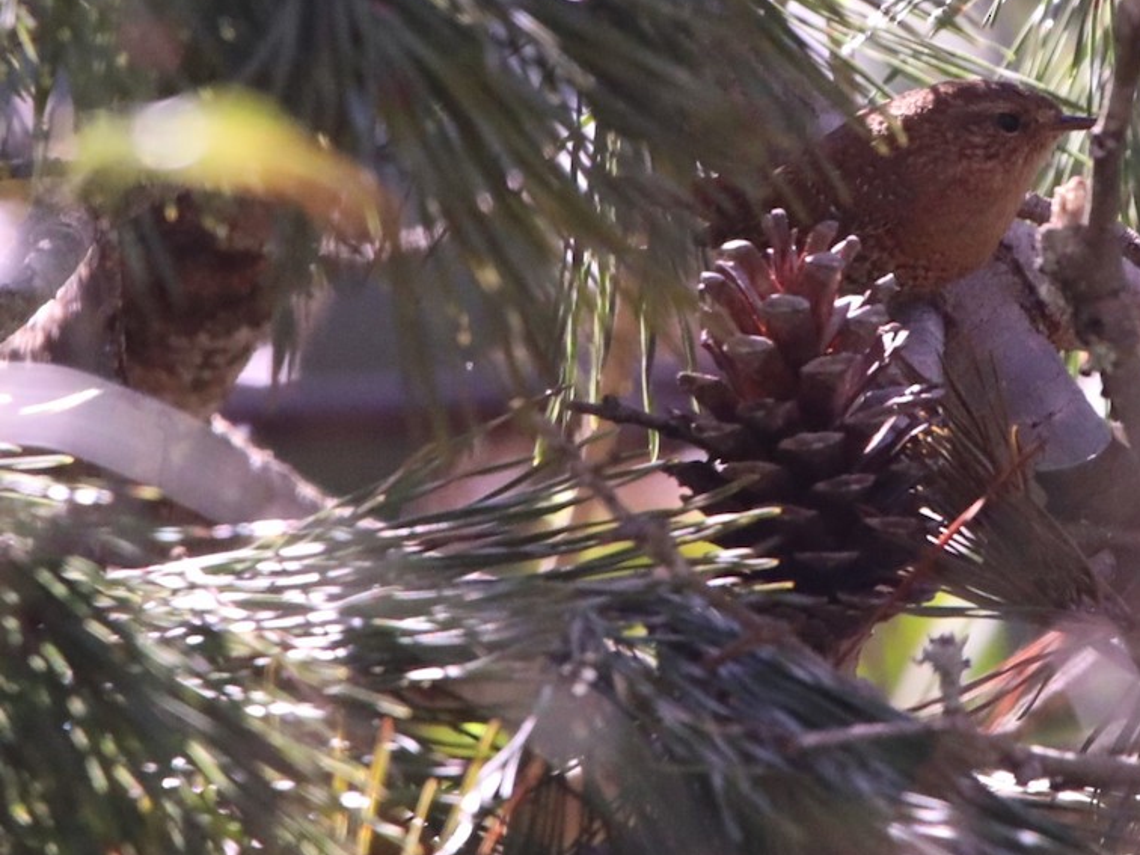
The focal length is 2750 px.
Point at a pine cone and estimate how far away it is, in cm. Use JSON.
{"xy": [809, 422], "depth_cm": 49.4}
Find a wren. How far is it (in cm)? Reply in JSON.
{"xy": [922, 180], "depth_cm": 59.8}
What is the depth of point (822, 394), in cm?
49.5
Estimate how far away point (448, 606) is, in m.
0.421
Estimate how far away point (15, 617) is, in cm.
40.4
